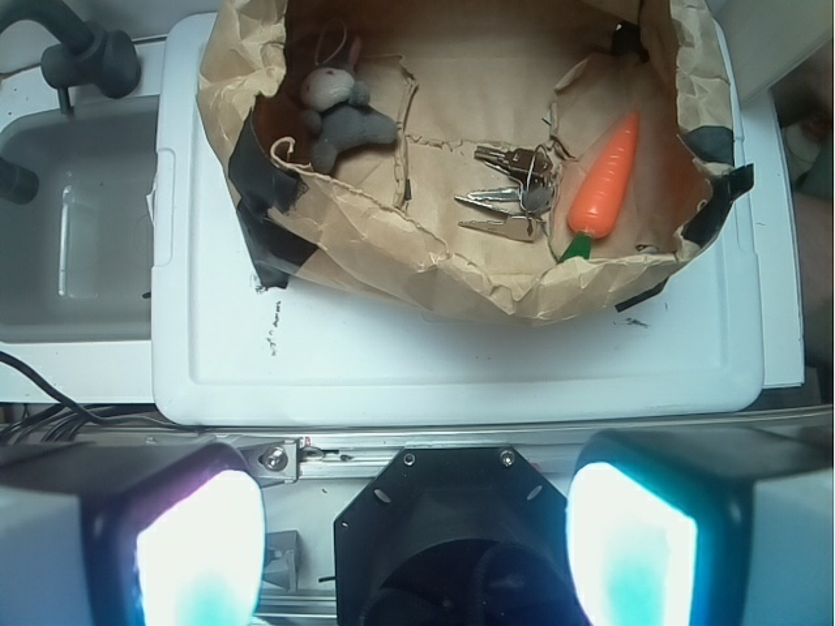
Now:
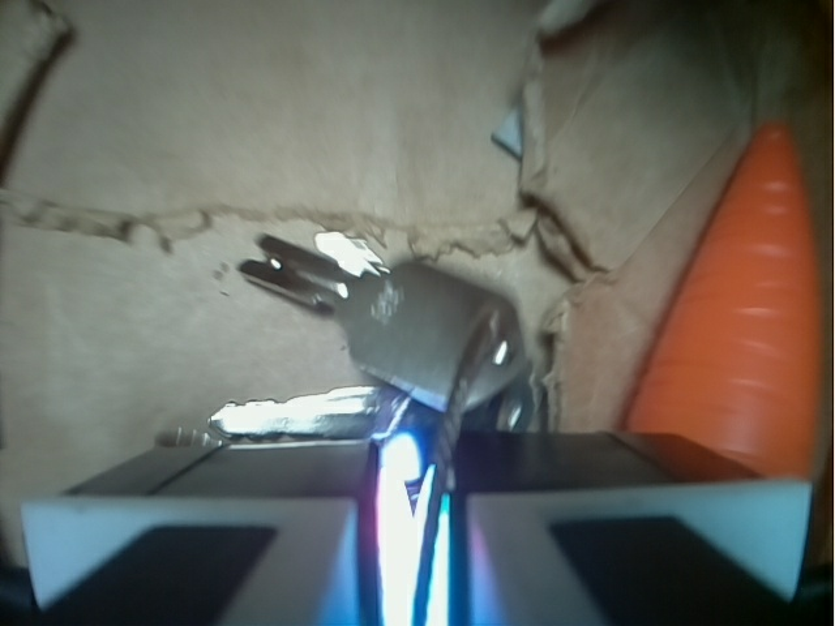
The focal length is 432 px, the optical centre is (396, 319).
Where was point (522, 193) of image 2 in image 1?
[550, 135]
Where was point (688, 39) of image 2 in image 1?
[610, 82]
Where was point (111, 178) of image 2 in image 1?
[436, 130]
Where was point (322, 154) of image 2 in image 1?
[492, 124]
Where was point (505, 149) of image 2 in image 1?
[546, 122]
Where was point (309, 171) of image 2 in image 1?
[489, 129]
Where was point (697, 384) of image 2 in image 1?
[592, 182]
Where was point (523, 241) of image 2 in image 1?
[550, 149]
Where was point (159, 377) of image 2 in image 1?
[451, 183]
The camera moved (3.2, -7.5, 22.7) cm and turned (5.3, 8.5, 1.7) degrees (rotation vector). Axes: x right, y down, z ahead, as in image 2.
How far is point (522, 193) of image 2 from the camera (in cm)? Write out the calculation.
Match in image 1: (550, 135)
Lens distortion: small
With the camera's turn undone = (550, 135) rotated by (-5.3, -8.5, -1.7) degrees = (473, 183)
Shift in x = 473 - 522 = -49 px
Pixels from centre = 473 - 396 = 77 px
Depth = (focal length * move right - pixels from centre * move ahead) / shift = (432 * 3.2 - 77 * 22.7) / (-49) = (1382.4 - 1747.9) / (-49) = -365.5 / (-49) = 7.5 cm
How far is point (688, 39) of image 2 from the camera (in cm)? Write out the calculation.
Match in image 1: (610, 82)
Lens distortion: too large to triangulate
Depth ≈ 8.9 cm
